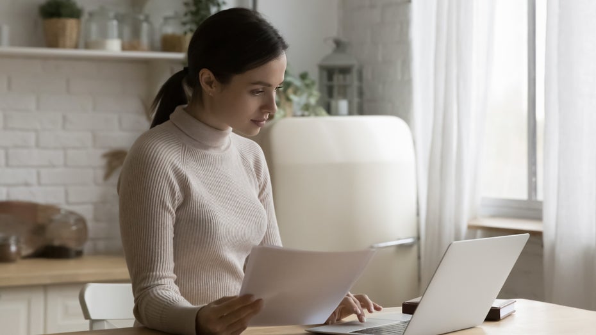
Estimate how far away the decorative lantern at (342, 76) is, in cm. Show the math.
Edges: (339, 37), (340, 115)
Real span: about 36.8 cm
Span in the image = sqrt((340 - 339)^2 + (115 - 37)^2) = 78 px
Focal length: about 770 px
Depth = focal length * real span / span in the image = 770 * 36.8 / 78 = 363.3 cm
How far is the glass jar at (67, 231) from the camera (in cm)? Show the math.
Edges: (65, 209), (65, 258)
Real span: about 21.5 cm
Span in the image = 258 - 209 = 49 px
Depth = focal length * real span / span in the image = 770 * 21.5 / 49 = 337.9 cm
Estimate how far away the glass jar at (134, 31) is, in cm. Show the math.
Edges: (136, 13), (136, 50)
Real span: about 17.0 cm
Span in the image = 50 - 13 = 37 px
Depth = focal length * real span / span in the image = 770 * 17.0 / 37 = 353.8 cm
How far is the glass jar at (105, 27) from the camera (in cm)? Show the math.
Edges: (103, 8), (103, 50)
Real span: about 18.8 cm
Span in the image = 50 - 8 = 42 px
Depth = focal length * real span / span in the image = 770 * 18.8 / 42 = 344.7 cm
